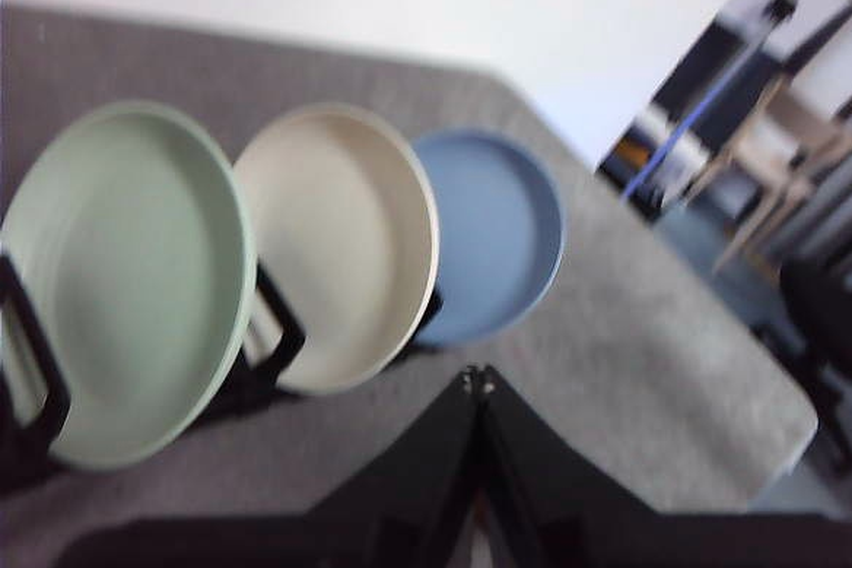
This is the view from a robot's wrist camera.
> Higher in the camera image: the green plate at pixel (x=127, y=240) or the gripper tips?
the green plate at pixel (x=127, y=240)
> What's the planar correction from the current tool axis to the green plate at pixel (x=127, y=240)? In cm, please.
left by 21.0 cm, then down by 5.9 cm
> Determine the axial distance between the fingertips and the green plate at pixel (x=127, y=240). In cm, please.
approximately 26.2 cm
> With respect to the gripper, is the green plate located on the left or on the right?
left
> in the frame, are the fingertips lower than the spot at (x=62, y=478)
no
